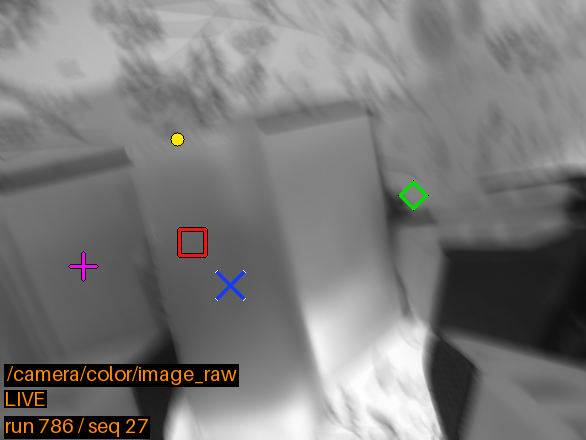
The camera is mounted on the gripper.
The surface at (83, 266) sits 99 mm from the camera.
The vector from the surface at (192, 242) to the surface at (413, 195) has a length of 122 mm.
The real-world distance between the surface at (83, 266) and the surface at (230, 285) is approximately 42 mm.
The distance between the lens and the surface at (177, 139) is 93 mm.
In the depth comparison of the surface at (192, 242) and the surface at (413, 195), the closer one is the surface at (192, 242).
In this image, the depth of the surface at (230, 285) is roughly 99 mm.
